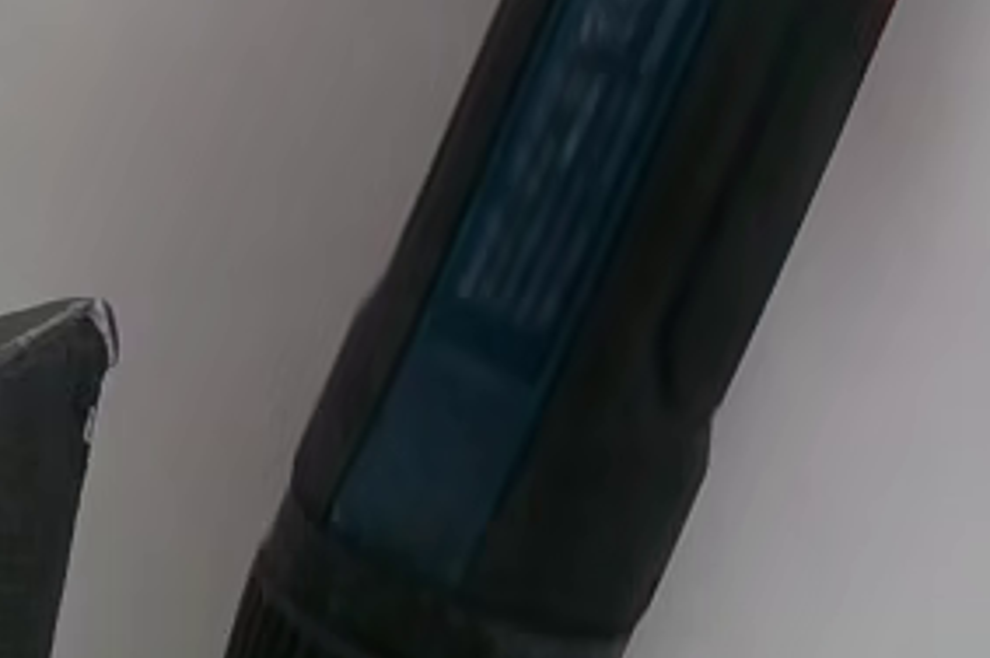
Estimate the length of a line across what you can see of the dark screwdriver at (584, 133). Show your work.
True size ≈ 3.4 cm
Endpoints: (467, 82), (798, 226)
Size in pixels = sqrt((798 - 467)^2 + (226 - 82)^2) = 361 px
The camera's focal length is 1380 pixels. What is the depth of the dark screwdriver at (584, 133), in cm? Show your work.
Distance = focal length * true size / size in pixels = 1380 * 3.4 / 361 = 13.0 cm
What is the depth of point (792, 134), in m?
0.126
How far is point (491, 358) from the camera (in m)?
0.126
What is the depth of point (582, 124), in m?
0.123
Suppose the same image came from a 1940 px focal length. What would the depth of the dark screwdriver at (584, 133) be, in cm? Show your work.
Distance = focal length * true size / size in pixels = 1940 * 3.4 / 361 = 18.3 cm
